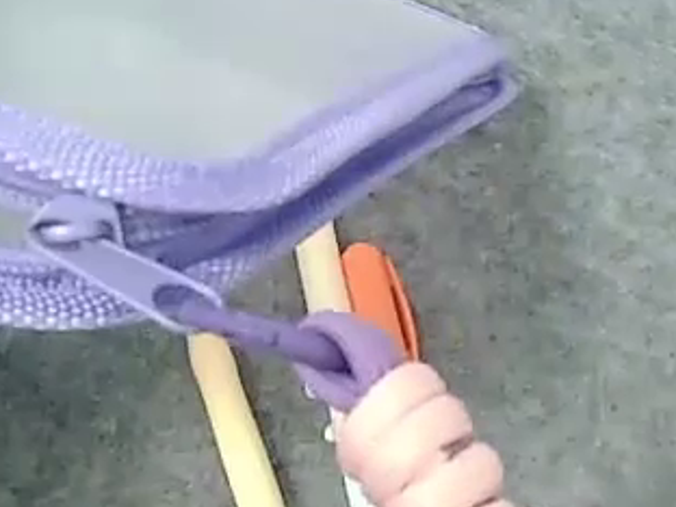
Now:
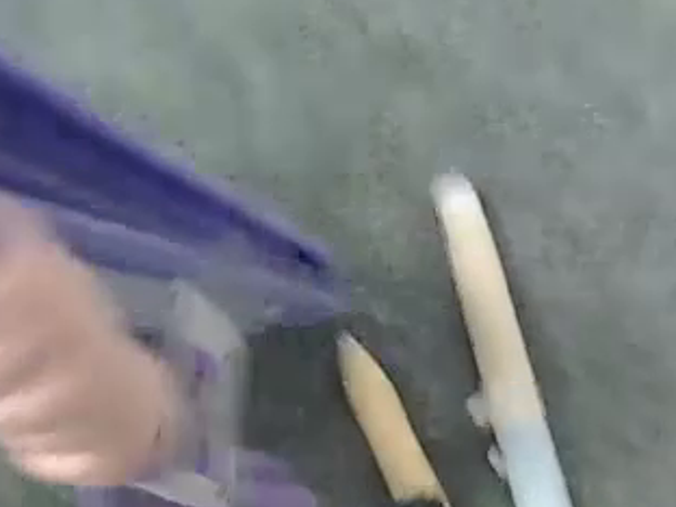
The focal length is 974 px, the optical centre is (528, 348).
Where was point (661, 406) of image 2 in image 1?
[469, 399]
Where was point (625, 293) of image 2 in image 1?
[452, 297]
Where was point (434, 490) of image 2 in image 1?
[257, 449]
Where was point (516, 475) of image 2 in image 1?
[333, 444]
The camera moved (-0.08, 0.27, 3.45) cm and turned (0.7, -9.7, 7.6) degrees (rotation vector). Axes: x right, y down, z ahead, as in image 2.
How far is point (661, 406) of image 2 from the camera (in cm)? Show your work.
Match in image 1: (469, 399)
Lens distortion: small
Corrected for the turn = (469, 399) rotated by (-0.7, 9.7, -7.6) degrees = (642, 408)
Shift in x = 642 − 661 = -19 px
Pixels from centre = 642 − 528 = 114 px
Depth = (focal length × move right − pixels from centre × move ahead) ÷ shift = (974 × (-0.08) − 114 × 3.45) ÷ (-19) = (-77.92 − 393.3) ÷ (-19) = -471.22 ÷ (-19) = 24.8 cm
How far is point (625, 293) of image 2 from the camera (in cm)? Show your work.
Match in image 1: (452, 297)
Lens distortion: small
Corrected for the turn = (452, 297) rotated by (-0.7, 9.7, -7.6) degrees = (612, 308)
Shift in y = 308 − 293 = 15 px
Pixels from centre = 308 − 348 = -40 px
Depth = (focal length × move down − pixels from centre × move ahead) ÷ shift = (974 × 0.27 − (-40) × 3.45) ÷ 15 = (262.98 − (-138)) ÷ 15 = 400.98 ÷ 15 = 26.7 cm
